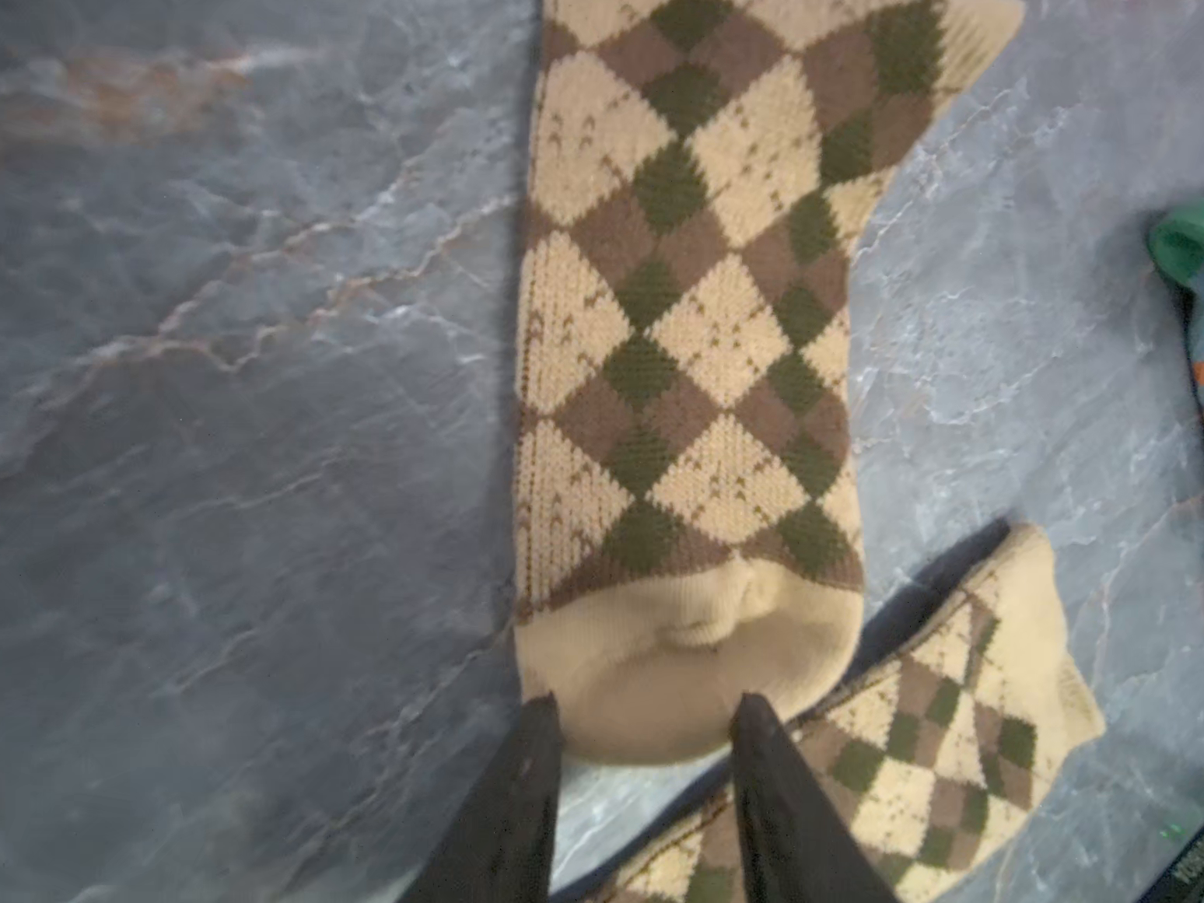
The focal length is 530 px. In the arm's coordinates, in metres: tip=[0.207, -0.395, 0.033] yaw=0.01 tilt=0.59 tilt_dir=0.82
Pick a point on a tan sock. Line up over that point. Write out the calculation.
Tan sock: pixel (936, 750)
Spot straight below the gripper: (629, 719)
Error right in the picture ≈ 0.091 m
Error up in the picture ≈ -0.031 m
Picture right, in the arm's axes = (cos(yaw), sin(yaw)) = (cos(0.01), sin(0.01)) = (1.000, 0.010)
Picture up, in the arm's axes = (-sin(yaw), cos(yaw)) = (-0.010, 1.000)
Move = error right · picture right + error up · picture up = 0.091 · (1.000, 0.010) + (-0.031) · (-0.010, 1.000) = (0.091, -0.030) m
Target = tip + move = (0.207, -0.395) + (0.091, -0.030) = (0.298, -0.425) m
Distance to move = √(0.091² + (-0.030)²) = 0.096 m
Lined up to begin with (within 0.02 m)? 0.096 ≥ 0.02, so no
